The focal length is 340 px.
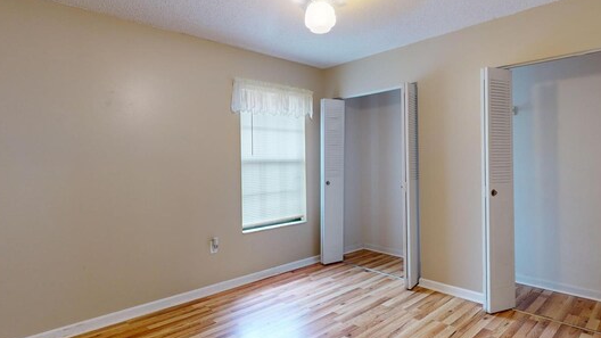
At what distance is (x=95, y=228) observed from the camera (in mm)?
2593

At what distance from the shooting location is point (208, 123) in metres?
3.22

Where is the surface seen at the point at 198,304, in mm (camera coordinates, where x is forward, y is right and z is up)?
(3034, -895, -1185)

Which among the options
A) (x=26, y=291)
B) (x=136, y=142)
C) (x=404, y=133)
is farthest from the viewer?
(x=404, y=133)

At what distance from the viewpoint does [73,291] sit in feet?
8.22

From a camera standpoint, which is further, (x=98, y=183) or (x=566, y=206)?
(x=566, y=206)

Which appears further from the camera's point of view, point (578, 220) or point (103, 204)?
point (578, 220)

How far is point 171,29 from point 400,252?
12.1 ft

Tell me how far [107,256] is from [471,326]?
2815 mm

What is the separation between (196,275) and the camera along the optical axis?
10.4ft

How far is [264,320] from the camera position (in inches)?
107

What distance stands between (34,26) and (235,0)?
1.39m

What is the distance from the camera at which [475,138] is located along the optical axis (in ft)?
9.77

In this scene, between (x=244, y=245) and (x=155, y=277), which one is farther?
(x=244, y=245)

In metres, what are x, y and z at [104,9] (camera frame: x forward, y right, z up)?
(2.52, -1.48, 1.20)

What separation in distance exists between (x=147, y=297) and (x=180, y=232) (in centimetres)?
57

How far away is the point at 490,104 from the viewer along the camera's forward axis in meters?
2.73

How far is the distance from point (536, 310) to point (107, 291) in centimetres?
344

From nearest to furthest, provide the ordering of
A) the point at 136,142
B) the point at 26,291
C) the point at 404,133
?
the point at 26,291, the point at 136,142, the point at 404,133

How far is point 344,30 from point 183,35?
1441 millimetres

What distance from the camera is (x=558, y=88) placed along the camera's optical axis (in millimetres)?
3139

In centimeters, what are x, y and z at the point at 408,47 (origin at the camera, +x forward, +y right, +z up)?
(343, 109, 124)

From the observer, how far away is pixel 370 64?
380cm
